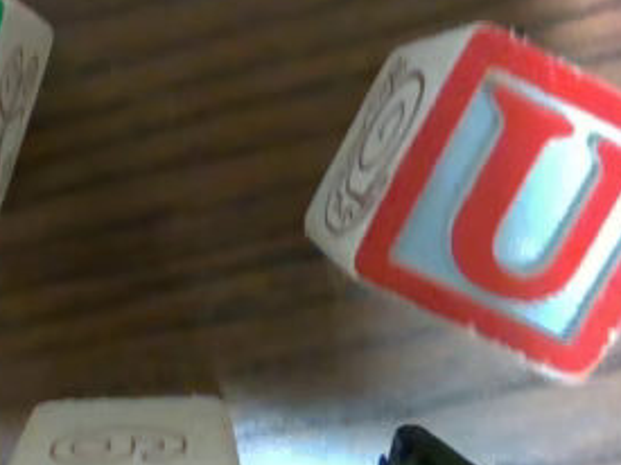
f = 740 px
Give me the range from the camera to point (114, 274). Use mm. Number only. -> 106
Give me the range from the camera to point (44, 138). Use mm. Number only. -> 101
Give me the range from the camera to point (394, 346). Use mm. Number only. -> 116
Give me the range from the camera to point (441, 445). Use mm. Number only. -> 92
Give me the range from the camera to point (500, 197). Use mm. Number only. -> 83
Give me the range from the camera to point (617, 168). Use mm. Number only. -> 85
